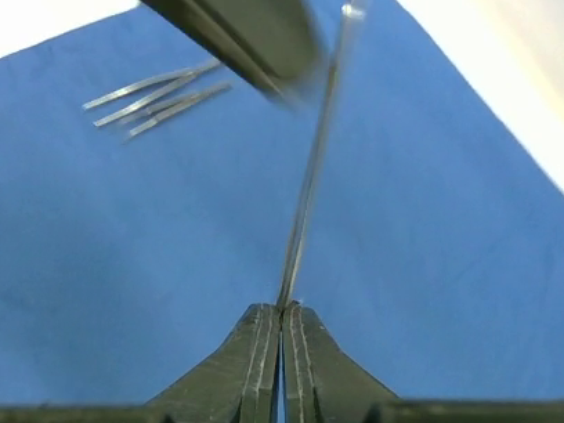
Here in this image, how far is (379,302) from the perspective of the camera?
1.452 ft

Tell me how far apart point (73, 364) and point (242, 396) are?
0.321 meters

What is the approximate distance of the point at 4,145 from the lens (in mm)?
412

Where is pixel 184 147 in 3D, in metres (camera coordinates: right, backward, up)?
(-0.080, -0.453, 0.053)

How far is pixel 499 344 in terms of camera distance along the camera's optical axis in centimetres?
45.5

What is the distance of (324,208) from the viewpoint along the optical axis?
46.5 cm

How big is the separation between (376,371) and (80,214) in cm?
25.5

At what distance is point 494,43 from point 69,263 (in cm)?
50.5

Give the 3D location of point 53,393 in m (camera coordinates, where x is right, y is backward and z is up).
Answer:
(-0.151, -0.351, -0.120)

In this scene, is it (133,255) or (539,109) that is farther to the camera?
(539,109)

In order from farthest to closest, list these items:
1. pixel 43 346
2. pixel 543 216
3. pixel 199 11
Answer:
pixel 543 216 > pixel 43 346 > pixel 199 11

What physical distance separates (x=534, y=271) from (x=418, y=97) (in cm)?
20.0

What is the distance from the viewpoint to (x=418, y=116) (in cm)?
53.4

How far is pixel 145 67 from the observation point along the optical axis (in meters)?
0.474

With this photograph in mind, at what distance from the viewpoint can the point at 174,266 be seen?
40.8 cm

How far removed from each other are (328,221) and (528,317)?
0.648 ft

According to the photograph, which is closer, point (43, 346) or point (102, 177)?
point (43, 346)

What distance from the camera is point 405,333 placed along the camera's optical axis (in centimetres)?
43.7

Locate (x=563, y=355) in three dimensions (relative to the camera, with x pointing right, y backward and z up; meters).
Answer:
(0.246, -0.465, -0.126)

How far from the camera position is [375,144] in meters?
0.508

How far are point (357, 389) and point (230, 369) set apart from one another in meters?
0.022

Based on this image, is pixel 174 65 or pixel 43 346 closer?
pixel 43 346

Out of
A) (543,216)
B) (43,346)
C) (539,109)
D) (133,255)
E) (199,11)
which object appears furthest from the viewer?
(539,109)
